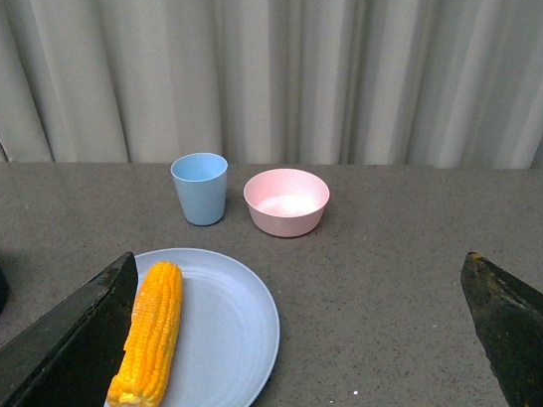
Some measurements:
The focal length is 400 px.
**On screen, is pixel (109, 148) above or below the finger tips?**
Above.

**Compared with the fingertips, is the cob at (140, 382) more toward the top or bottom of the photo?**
Bottom.

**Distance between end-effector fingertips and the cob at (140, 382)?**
274 mm.

